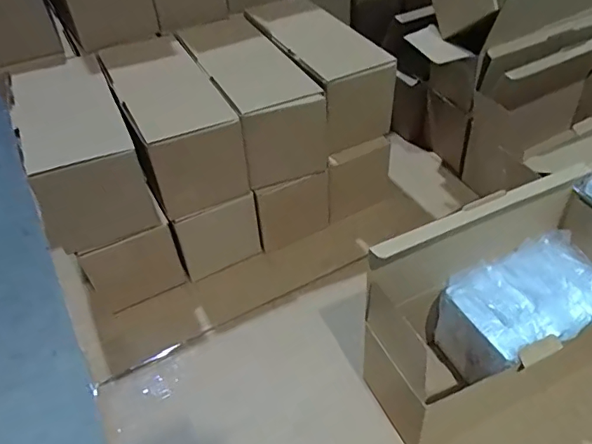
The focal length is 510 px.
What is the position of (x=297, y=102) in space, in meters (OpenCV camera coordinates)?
(0.002, -0.121, 0.520)

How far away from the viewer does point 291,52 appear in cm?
59.3

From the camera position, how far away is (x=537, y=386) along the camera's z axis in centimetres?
47.2

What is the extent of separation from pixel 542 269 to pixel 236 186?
1.031 feet

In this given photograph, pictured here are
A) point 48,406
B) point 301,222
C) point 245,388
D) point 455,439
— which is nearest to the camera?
point 455,439

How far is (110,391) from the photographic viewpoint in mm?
499

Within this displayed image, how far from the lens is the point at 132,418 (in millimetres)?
476

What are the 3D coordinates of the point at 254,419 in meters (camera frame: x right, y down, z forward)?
(-0.039, 0.187, 0.481)

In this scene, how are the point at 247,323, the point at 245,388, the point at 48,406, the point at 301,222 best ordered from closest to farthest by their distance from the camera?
the point at 245,388 → the point at 247,323 → the point at 301,222 → the point at 48,406

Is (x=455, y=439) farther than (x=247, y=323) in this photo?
No

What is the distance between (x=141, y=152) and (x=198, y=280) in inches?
7.16

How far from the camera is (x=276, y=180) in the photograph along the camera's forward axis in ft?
1.878

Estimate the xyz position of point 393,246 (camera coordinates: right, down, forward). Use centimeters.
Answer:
(7.1, 1.8, 37.0)

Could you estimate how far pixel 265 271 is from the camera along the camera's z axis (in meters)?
0.614

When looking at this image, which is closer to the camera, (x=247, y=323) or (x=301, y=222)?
(x=247, y=323)

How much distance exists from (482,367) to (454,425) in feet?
0.220

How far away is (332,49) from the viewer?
74.2 cm

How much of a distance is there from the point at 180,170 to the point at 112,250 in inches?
4.12

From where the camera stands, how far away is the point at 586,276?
43.3 centimetres

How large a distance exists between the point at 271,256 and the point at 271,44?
0.253 meters

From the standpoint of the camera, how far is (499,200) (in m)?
0.397

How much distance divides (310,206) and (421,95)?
0.259m

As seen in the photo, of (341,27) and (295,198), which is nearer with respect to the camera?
(295,198)
